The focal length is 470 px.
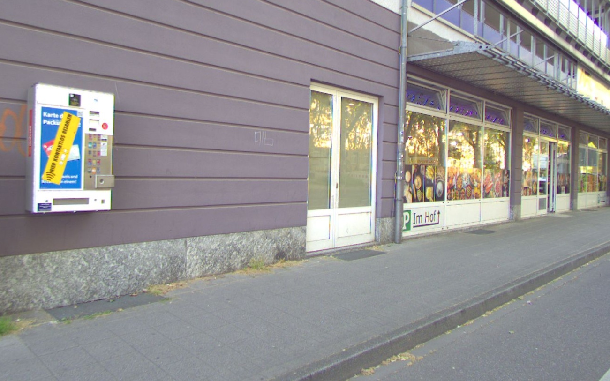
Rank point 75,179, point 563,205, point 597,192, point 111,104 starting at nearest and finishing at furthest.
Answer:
point 75,179, point 111,104, point 563,205, point 597,192

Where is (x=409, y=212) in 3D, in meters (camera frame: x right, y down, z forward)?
(1.94, 0.40, 9.04)

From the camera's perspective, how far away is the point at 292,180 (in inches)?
251

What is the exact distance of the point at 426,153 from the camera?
28795 millimetres

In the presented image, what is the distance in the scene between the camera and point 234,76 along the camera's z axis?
17.8ft

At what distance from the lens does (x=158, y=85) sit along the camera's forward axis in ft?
15.3

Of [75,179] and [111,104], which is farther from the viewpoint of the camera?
[111,104]

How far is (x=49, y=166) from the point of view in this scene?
12.0ft

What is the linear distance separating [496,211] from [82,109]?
10876 mm

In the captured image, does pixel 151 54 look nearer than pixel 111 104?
No

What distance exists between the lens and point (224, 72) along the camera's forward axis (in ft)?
17.5

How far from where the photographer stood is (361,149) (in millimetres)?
7825

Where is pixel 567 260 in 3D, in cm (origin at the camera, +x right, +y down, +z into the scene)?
(408, 105, 785)

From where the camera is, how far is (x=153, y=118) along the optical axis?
464 cm

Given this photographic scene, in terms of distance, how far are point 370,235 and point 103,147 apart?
5.11 m

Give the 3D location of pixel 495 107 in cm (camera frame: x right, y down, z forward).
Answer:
(507, -217, 1303)

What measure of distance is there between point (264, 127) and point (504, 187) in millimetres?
8944

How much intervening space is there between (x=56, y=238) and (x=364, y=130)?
525 cm

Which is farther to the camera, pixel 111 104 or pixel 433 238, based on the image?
pixel 433 238

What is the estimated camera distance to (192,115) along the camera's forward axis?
5.01 meters

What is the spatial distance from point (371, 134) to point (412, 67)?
162cm

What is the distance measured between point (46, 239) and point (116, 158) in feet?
3.16

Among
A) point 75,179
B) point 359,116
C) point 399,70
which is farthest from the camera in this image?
point 399,70
